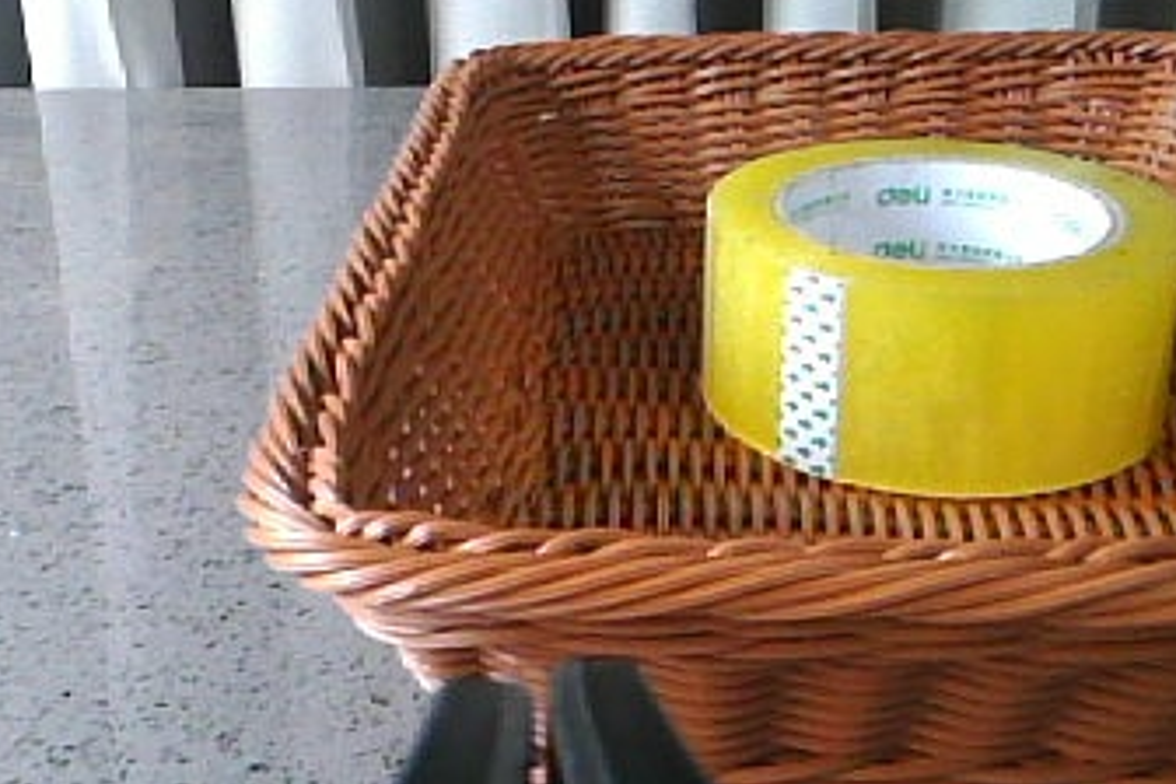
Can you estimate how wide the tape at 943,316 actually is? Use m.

0.107 m

